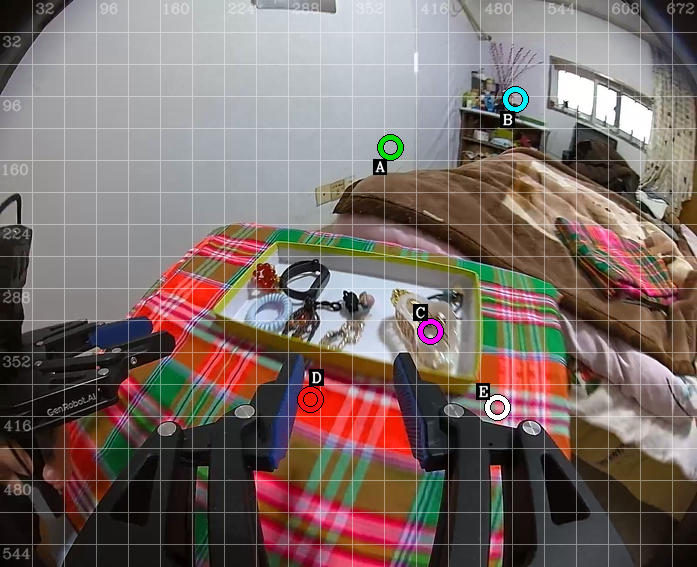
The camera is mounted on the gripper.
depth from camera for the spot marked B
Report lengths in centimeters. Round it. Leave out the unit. 152
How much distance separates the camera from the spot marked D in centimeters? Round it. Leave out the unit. 23
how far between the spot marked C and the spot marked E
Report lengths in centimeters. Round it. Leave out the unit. 10
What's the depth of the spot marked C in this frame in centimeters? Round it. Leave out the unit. 24
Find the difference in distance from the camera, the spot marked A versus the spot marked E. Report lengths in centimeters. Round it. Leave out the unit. 115
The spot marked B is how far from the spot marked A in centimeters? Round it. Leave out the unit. 150
